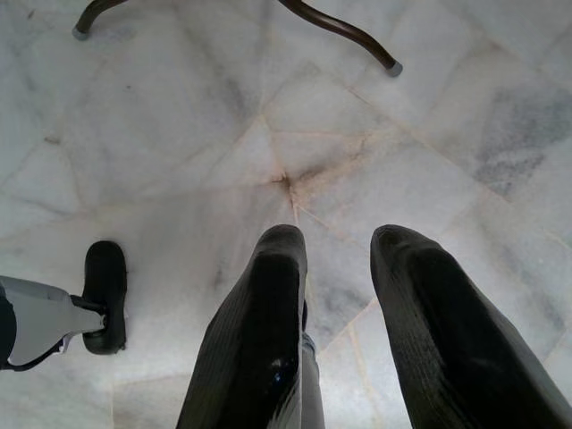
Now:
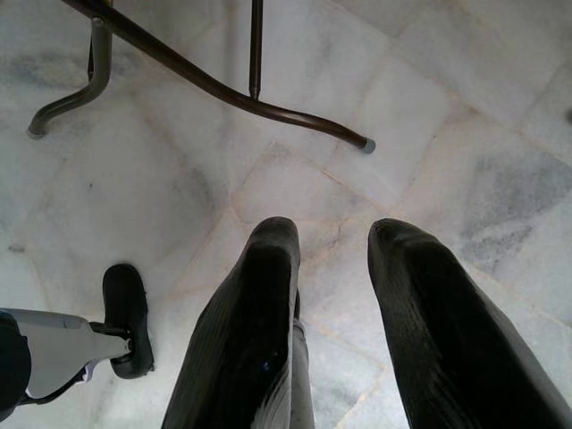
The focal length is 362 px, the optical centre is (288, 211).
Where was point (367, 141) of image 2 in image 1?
[395, 64]
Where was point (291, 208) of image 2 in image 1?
[318, 122]
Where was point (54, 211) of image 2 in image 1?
[91, 108]
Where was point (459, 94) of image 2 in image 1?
[484, 31]
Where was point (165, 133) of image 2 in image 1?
[204, 44]
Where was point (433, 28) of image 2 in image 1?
out of view
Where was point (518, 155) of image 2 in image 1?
[536, 89]
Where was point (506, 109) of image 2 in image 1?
[527, 47]
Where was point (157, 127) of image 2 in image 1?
[196, 38]
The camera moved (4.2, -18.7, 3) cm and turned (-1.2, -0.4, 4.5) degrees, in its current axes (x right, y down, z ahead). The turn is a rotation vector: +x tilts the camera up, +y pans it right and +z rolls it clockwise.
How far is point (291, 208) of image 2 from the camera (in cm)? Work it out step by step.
In image 1: (318, 122)
Lens distortion: small
Without the rotation = (318, 122) rotated by (1.2, 0.4, -4.5) degrees = (313, 112)
Disparity in y = 112 - 208 = -96 px
Pixels from centre = 112 - 211 = -99 px
Depth = (focal length × move down - pixels from centre × move ahead) / disparity = (362 × (-18.7) - (-99) × 3) / (-96) = (-6769.4 - (-297)) / (-96) = -6472.4 / (-96) = 67.4 cm
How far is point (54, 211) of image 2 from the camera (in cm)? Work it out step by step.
In image 1: (91, 108)
Lens distortion: small
Without the rotation = (91, 108) rotated by (1.2, 0.4, -4.5) degrees = (85, 116)
Disparity in y = 116 - 211 = -95 px
Pixels from centre = 116 - 211 = -95 px
Depth = (focal length × move down - pixels from centre × move ahead) / disparity = (362 × (-18.7) - (-95) × 3) / (-95) = (-6769.4 - (-285)) / (-95) = -6484.4 / (-95) = 68.3 cm
